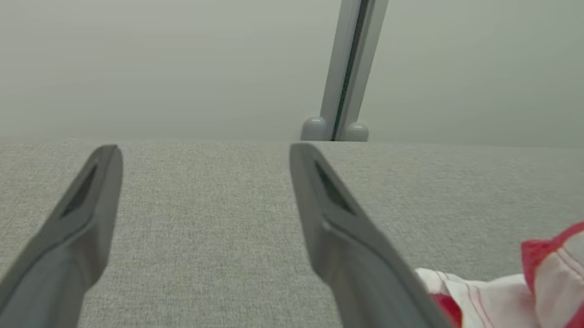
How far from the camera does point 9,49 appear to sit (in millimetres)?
576

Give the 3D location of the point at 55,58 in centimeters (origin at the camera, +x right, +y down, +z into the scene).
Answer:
(-36.5, -16.4, 59.8)

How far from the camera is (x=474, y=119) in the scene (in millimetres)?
776

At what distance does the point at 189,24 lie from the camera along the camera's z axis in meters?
0.611

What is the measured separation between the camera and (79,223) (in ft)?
0.241

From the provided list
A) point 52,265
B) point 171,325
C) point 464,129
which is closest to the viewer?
point 52,265

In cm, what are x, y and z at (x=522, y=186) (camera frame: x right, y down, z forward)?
(18.7, 1.7, 38.4)

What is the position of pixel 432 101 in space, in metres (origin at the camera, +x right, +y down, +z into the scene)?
(0.229, -0.105, 0.742)

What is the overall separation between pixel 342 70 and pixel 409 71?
0.344 ft

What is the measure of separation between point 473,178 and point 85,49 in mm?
546

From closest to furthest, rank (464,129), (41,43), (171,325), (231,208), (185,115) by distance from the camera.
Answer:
1. (171,325)
2. (231,208)
3. (41,43)
4. (185,115)
5. (464,129)

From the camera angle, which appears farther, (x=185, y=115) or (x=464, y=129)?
(x=464, y=129)

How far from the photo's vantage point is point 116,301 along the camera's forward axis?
8.58 inches

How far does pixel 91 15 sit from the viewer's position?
1.882ft

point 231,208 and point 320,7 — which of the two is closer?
point 231,208

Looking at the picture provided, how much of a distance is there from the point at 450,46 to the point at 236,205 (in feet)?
1.724

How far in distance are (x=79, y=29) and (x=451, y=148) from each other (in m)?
0.526

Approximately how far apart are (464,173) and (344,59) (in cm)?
35.4

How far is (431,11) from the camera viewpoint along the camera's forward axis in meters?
0.655

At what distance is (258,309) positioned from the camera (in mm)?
231

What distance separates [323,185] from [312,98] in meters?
0.636

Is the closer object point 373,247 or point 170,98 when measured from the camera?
point 373,247

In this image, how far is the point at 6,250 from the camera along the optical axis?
9.19 inches
